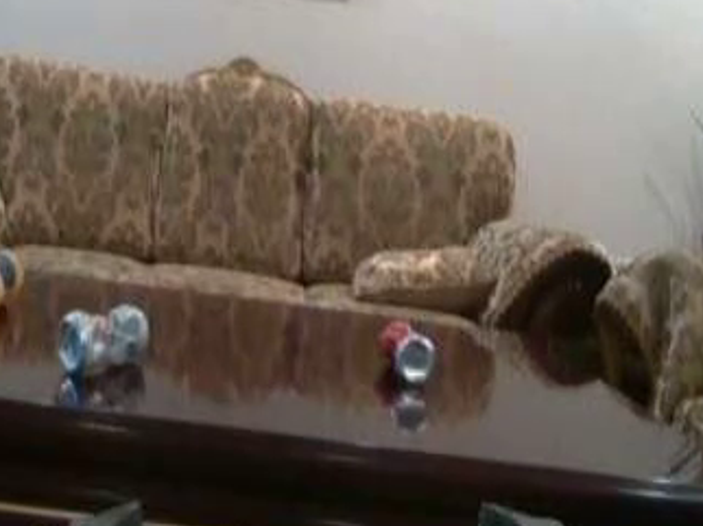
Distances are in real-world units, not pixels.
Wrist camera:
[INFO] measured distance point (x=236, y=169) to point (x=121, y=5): 75.7 cm
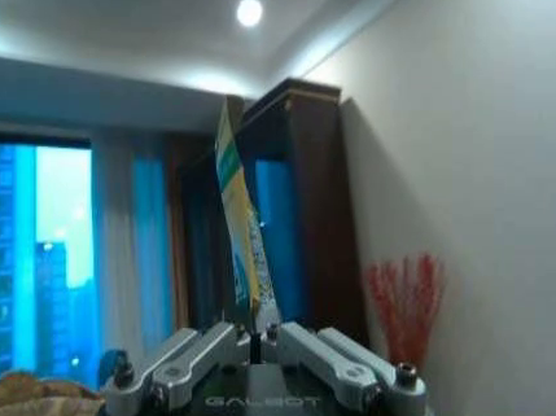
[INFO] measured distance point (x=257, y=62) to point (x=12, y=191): 180.8 cm
